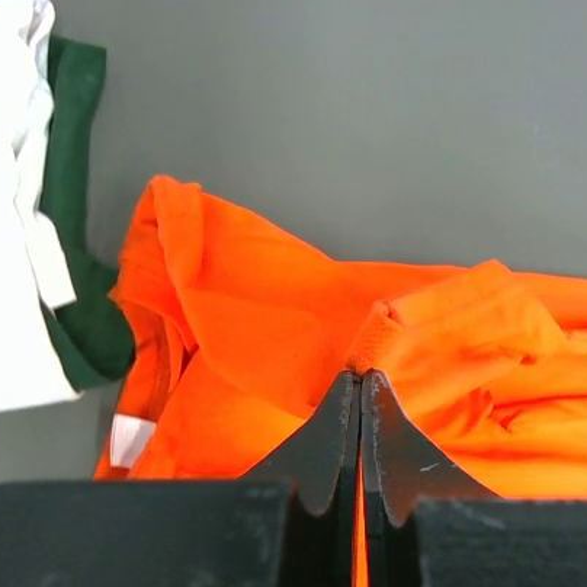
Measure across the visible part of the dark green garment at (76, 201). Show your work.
Real size ≈ 19.1 cm
Edges: (60, 37), (94, 387)
Size in pixels = √((94 - 60)² + (387 - 37)²) = 352 px
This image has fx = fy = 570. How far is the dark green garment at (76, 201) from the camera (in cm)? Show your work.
Depth = focal length × real size / size in pixels = 570 × 19.1 / 352 = 30.9 cm
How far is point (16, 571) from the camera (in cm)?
3.1
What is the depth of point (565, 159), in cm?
42.0
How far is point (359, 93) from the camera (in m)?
0.38
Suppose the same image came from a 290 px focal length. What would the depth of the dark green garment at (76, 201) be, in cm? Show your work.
Depth = focal length × real size / size in pixels = 290 × 19.1 / 352 = 15.7 cm
